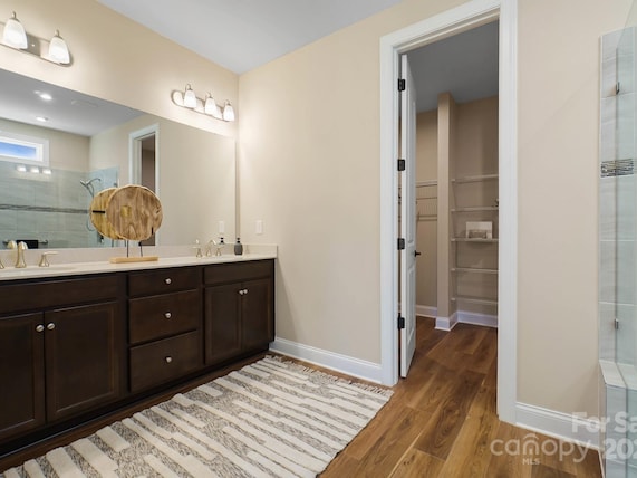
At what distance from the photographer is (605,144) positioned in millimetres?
1421

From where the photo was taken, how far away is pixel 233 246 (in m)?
3.00

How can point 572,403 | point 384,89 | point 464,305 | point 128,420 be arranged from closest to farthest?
point 572,403 < point 128,420 < point 384,89 < point 464,305

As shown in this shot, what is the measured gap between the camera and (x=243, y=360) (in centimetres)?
264

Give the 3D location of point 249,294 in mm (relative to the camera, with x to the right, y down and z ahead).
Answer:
(-573, 462, 2586)

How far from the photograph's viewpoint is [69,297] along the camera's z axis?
1661mm

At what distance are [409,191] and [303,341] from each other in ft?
4.95

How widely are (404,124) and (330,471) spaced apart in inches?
82.1

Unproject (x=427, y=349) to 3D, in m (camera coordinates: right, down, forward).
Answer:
(1.03, 1.03, 2.82)

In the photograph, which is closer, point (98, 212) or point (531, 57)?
point (531, 57)

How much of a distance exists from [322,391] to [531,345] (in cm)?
129

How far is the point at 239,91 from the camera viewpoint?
3.10 metres

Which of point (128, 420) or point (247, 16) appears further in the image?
point (247, 16)

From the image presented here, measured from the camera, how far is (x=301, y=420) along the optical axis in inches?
68.3

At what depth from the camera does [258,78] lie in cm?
293

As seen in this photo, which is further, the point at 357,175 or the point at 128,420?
the point at 357,175

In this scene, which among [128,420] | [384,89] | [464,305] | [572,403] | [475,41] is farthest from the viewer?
[464,305]

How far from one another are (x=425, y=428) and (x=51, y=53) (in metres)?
3.13

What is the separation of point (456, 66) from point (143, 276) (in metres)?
3.21

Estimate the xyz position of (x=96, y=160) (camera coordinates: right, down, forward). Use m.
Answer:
(-1.55, -0.55, 2.21)

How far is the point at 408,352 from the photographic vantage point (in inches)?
91.6

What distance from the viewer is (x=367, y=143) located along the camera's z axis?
2227mm

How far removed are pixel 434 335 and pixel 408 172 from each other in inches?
74.0
